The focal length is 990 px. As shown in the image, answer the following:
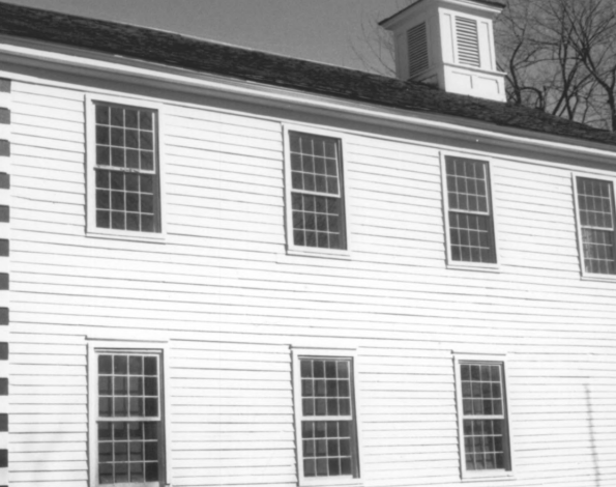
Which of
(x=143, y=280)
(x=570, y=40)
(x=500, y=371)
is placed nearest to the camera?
(x=143, y=280)

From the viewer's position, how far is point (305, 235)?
47.3ft

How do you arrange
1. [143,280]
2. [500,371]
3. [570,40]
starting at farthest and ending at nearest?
[570,40], [500,371], [143,280]

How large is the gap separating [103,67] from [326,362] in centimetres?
511

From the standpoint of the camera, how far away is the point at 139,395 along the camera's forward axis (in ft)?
40.5

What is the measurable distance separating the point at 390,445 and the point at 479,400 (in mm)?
1999

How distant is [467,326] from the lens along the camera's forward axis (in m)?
15.7

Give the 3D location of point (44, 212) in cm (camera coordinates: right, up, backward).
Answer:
(-326, 38, -1210)

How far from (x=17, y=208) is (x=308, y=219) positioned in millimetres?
4387

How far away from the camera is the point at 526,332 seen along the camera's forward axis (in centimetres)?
1630

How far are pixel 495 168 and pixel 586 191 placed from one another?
2.18 meters

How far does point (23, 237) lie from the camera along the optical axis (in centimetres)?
1188

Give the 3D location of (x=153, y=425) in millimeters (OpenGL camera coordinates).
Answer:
(-1957, -2306, -12417)

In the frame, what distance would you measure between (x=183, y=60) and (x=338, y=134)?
105 inches

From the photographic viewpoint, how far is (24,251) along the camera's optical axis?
11.8 metres

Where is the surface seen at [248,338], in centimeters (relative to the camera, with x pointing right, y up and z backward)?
(-80, -129, -1340)

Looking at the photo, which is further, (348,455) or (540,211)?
(540,211)

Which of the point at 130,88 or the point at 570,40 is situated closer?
the point at 130,88

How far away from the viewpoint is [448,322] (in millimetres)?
15487

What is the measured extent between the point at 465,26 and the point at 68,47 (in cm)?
1158

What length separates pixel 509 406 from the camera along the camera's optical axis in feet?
51.7

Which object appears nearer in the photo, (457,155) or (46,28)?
(46,28)

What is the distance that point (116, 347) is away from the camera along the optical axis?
40.1 ft
